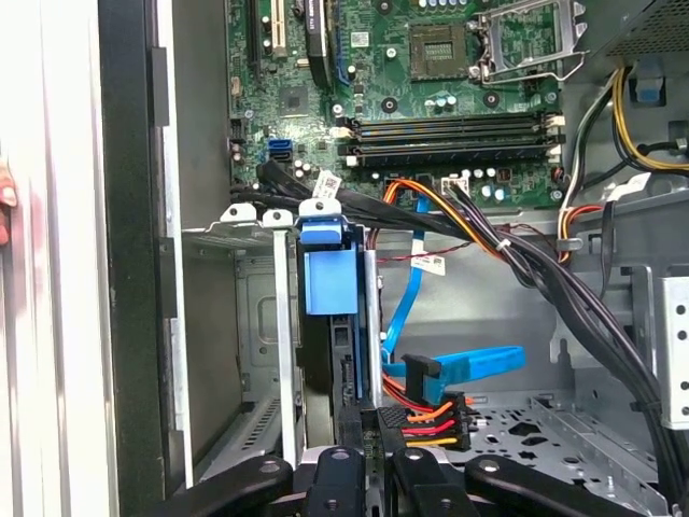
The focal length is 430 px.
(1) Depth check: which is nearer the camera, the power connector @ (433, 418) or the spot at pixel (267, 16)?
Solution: The power connector @ (433, 418)
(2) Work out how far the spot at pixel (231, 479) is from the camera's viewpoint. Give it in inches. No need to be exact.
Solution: 4 inches
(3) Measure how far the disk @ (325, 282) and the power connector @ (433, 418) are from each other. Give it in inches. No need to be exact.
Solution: 3 inches
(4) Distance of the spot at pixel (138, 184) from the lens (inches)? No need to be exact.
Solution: 6 inches
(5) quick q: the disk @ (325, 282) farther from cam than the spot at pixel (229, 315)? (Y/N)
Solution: N
